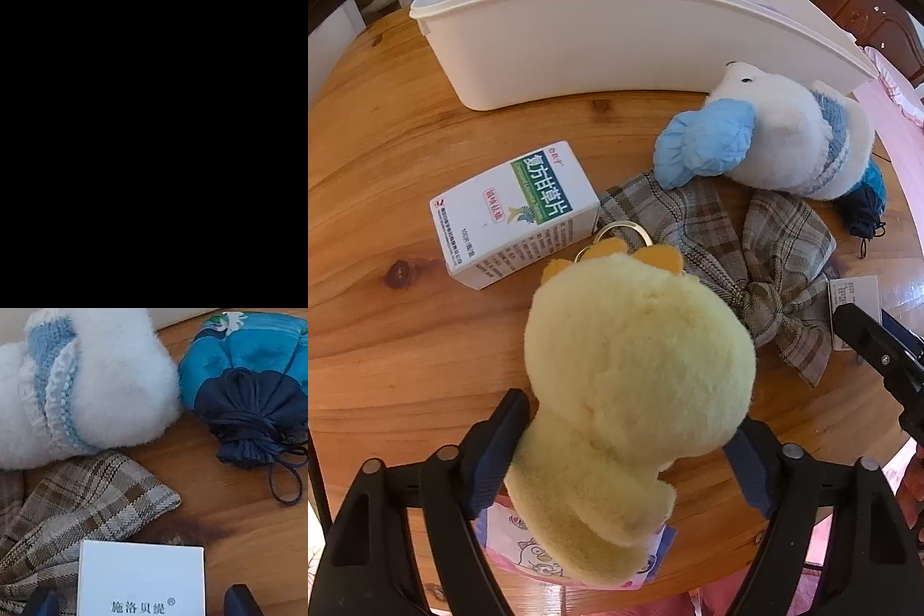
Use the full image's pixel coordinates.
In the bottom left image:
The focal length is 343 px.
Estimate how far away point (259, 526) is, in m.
0.134
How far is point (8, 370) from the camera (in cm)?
13.6
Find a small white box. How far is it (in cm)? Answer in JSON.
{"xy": [142, 603], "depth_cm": 9.9}
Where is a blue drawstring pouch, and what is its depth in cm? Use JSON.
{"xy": [265, 379], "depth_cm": 12.3}
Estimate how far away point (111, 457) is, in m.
0.160
